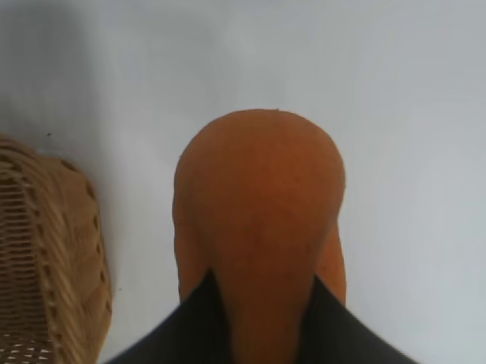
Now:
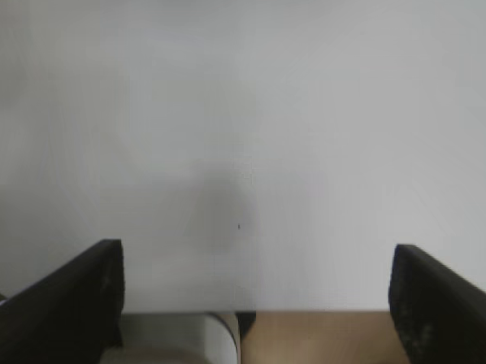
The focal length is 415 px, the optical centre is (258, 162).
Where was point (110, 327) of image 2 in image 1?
on the gripper
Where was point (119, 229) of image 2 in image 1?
out of view
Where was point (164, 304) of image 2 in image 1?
out of view
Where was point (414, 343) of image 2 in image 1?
on the gripper
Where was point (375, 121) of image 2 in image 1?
out of view
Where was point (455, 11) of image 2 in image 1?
out of view
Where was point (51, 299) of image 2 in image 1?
on the gripper
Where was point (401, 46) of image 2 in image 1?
out of view
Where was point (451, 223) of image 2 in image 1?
out of view
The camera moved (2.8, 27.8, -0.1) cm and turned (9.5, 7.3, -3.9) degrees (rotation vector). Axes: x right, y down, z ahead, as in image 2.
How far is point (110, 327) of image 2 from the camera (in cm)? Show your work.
Same point in image 1: it moves with the camera, so can't triangulate
Depth by eye ~ 11.1 cm
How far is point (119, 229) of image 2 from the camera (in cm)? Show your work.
Same point in image 1: out of view, so can't triangulate
Depth by eye ~ 28.9 cm
